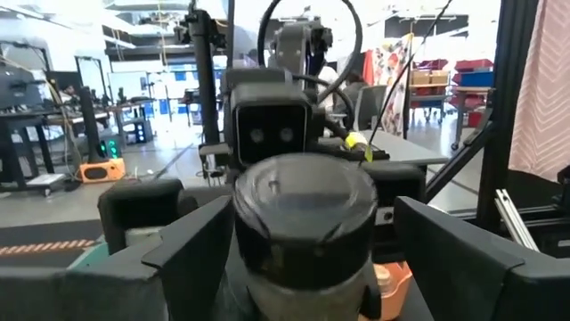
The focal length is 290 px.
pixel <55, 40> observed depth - 4.01 metres
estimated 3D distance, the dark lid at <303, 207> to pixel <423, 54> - 5.40 metres
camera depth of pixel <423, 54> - 4.68 metres
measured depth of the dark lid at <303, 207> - 0.09 metres
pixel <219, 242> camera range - 0.09 metres
